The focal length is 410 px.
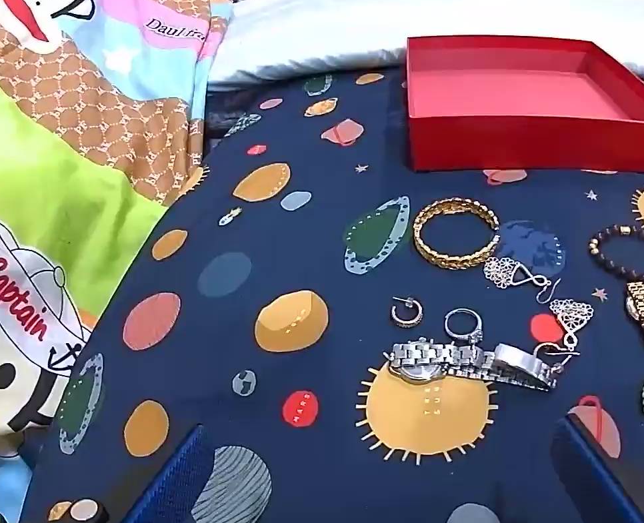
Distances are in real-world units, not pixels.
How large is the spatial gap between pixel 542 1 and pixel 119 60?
0.77 m

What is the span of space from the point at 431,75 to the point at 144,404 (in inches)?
17.88

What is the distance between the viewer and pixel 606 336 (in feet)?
0.60

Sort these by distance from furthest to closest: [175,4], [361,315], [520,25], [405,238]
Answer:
[175,4] > [520,25] > [405,238] > [361,315]

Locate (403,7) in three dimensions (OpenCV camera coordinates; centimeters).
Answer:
(12.5, -45.2, 61.5)

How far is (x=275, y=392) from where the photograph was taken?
0.695ft

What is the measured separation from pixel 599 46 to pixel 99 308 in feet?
2.04

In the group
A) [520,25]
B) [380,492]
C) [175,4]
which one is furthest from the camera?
[175,4]

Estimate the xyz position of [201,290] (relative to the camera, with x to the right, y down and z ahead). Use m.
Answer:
(-0.085, 0.019, 0.280)

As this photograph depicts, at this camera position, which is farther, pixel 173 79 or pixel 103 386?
pixel 173 79

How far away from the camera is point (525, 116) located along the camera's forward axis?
0.854 feet

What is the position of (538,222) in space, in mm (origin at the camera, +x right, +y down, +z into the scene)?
(147, -30, 254)

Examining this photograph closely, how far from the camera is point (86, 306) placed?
34.4 centimetres

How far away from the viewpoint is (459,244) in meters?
0.26

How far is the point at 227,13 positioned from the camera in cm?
76.0

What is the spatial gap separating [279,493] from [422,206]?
212mm

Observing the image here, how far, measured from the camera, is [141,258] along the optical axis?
328 mm

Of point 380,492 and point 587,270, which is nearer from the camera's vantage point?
point 380,492

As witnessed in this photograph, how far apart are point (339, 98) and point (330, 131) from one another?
0.284ft

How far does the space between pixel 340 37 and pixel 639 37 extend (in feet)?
1.63

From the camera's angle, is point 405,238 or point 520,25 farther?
point 520,25

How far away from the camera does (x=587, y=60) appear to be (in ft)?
1.31

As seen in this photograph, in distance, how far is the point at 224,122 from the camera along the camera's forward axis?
1.890 ft
